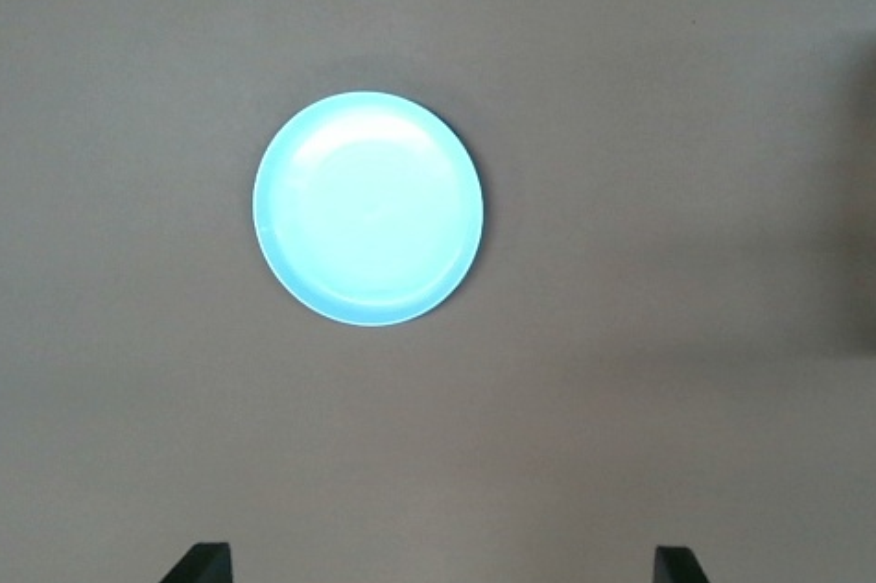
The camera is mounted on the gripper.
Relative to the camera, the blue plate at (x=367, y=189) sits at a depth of 57 cm.
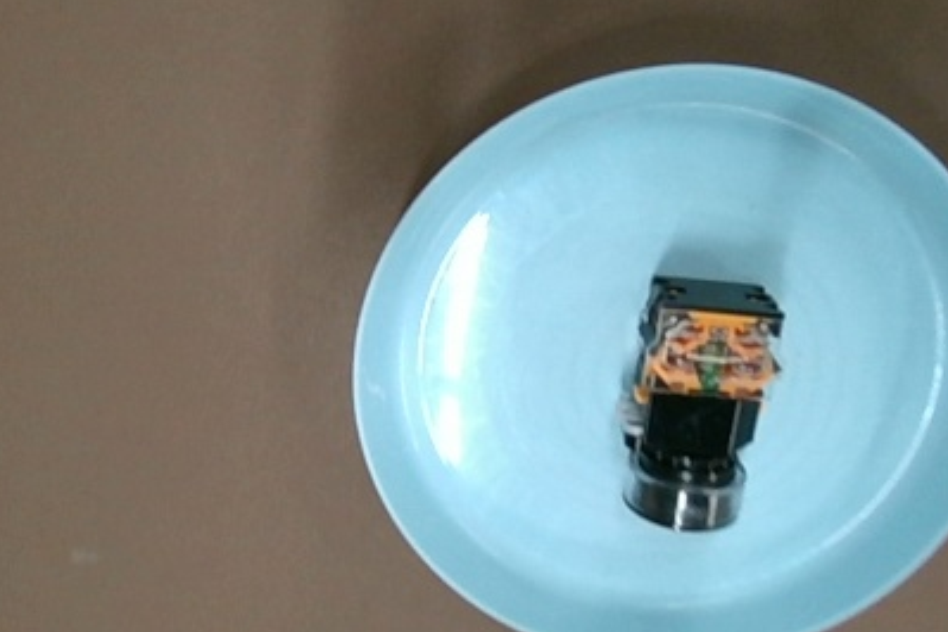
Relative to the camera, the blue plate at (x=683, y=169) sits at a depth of 25 cm.
